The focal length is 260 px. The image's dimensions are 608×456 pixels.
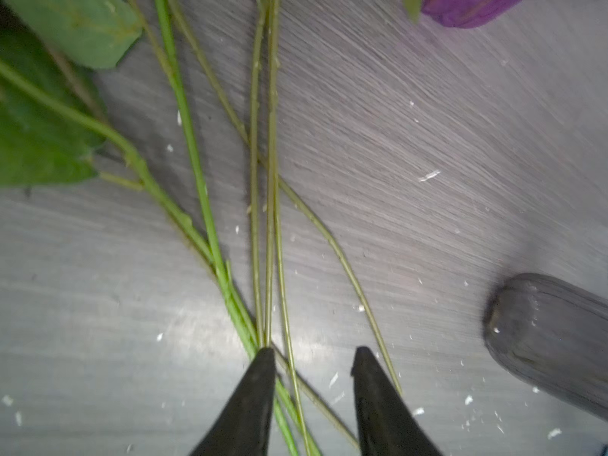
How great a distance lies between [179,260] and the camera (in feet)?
0.486

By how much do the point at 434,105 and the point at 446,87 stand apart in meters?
0.019

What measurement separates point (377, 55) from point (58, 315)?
0.237 metres

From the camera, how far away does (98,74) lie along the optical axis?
12.2cm

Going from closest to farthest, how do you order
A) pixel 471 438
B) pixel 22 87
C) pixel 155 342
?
pixel 22 87
pixel 155 342
pixel 471 438

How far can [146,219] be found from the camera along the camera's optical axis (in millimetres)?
139

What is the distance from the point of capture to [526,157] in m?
0.253

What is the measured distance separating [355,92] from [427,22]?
3.22 inches

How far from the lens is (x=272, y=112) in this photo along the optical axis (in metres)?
0.146

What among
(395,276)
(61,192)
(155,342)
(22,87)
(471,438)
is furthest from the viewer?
(471,438)

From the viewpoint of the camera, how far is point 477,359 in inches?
10.76

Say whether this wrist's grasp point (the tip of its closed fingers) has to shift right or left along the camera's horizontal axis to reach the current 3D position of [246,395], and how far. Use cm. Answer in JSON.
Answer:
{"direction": "left", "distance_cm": 1.8}

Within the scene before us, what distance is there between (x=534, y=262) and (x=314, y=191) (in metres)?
0.288

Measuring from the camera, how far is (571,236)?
1.017 feet

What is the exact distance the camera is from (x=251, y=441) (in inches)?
2.62

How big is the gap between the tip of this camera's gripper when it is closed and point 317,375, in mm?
117

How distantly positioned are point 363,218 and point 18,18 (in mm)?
197

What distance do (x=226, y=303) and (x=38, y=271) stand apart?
0.089 m

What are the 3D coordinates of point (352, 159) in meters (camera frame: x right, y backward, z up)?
(0.035, -0.180, 0.046)

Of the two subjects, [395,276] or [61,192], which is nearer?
[61,192]

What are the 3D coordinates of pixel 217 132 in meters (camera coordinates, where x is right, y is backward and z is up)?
(-0.049, -0.145, 0.052)

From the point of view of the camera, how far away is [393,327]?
0.719 feet

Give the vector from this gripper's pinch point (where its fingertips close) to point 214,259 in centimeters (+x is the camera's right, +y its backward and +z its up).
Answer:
(-5.4, -5.1, 3.1)

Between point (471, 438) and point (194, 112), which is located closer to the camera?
point (194, 112)

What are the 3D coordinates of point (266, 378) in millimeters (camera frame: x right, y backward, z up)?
(-12, -84, -45)

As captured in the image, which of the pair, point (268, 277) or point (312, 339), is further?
point (312, 339)

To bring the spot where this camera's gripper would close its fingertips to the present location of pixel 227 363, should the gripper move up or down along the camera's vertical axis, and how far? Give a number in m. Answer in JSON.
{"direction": "down", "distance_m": 0.034}
